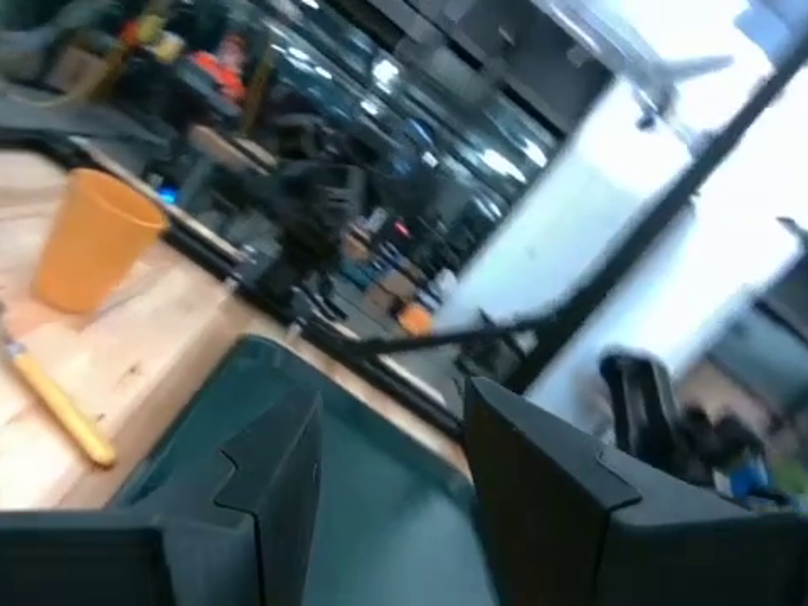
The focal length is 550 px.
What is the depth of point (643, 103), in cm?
419.5
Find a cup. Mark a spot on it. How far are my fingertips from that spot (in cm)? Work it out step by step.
Where the fingertips would meet: pixel (392, 404), depth ~ 11.0 cm
Cup: pixel (110, 224), depth ~ 41.7 cm
Ahead = object depth - fingertip depth = 41.7 - 11.0 = 30.7 cm
Right of the fingertips ~ -18.8 cm
Down from the fingertips ~ -8.4 cm
Total distance = sqrt(ahead**2 + right**2 + down**2) = sqrt(30.7**2 + (-18.8)**2 + (-8.4)**2) = 37.0 cm
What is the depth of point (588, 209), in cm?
438.4
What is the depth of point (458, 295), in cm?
468.1
